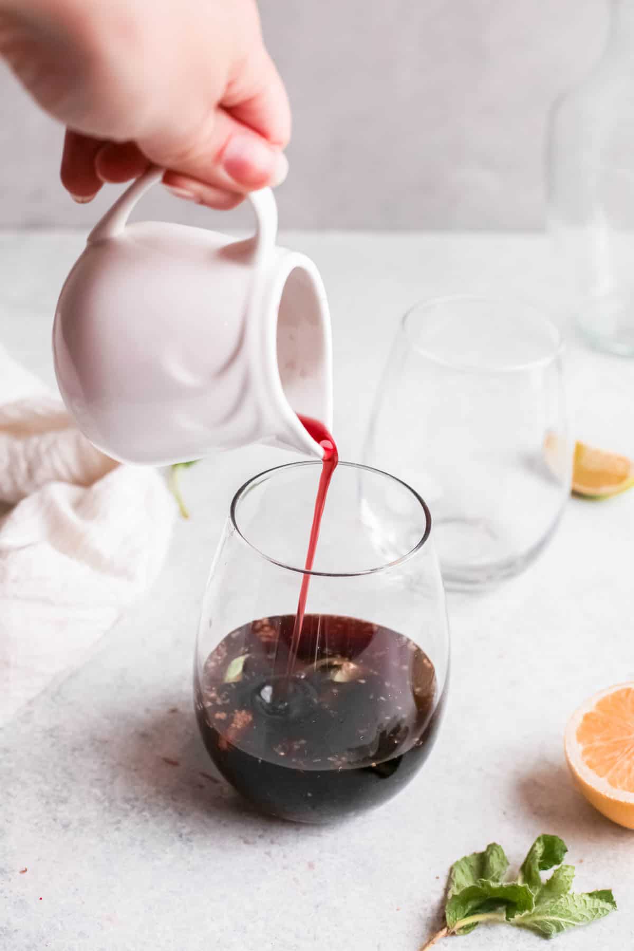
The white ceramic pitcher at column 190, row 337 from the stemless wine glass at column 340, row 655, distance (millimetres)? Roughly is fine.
The segment joining the white ceramic pitcher at column 190, row 337 and the stemless wine glass at column 340, row 655 has a length of 138mm.
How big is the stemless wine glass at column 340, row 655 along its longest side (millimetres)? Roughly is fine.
The longest side of the stemless wine glass at column 340, row 655 is approximately 126mm.
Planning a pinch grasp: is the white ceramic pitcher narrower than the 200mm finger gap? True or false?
True.
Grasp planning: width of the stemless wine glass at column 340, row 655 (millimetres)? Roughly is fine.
The width of the stemless wine glass at column 340, row 655 is 88mm.
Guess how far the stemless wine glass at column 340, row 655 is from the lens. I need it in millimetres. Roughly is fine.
The stemless wine glass at column 340, row 655 lies at roughly 571mm from the camera.
